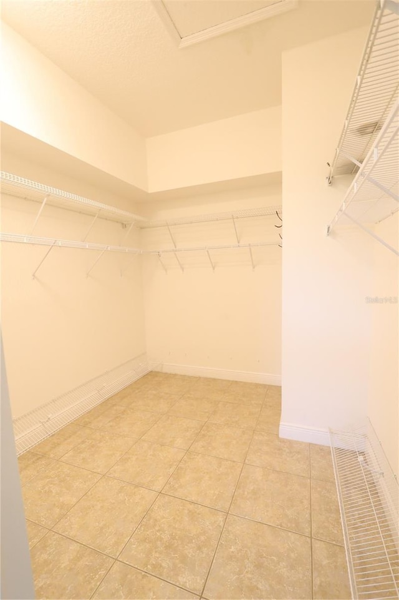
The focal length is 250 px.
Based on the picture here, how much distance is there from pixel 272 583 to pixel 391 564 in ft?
1.82

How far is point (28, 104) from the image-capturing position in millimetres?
1639

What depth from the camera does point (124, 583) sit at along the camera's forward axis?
3.53ft

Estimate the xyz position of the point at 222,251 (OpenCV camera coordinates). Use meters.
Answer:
(0.27, -0.56, 2.96)

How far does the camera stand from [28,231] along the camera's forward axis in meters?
2.04

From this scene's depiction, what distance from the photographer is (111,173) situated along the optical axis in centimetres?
230

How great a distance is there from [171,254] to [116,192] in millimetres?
923

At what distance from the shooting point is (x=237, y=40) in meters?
1.65

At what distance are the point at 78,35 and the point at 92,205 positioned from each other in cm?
102

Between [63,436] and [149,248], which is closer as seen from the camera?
[63,436]

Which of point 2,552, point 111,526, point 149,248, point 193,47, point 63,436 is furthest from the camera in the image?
point 149,248

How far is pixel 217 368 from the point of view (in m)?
3.13

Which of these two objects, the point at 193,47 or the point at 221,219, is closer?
the point at 193,47

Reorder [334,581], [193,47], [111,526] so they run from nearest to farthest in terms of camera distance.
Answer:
1. [334,581]
2. [111,526]
3. [193,47]

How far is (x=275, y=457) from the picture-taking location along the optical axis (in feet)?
5.81

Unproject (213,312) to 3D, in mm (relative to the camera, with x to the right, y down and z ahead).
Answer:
(172, 153, 3088)

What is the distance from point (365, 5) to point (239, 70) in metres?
0.79

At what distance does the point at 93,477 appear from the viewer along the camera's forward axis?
1651 millimetres

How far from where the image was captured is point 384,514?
4.31 feet

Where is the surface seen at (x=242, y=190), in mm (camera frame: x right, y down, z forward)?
(474, -1217, 2799)

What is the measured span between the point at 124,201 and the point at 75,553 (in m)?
3.05

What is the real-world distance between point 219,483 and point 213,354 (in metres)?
1.64

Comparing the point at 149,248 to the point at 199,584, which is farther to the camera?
the point at 149,248
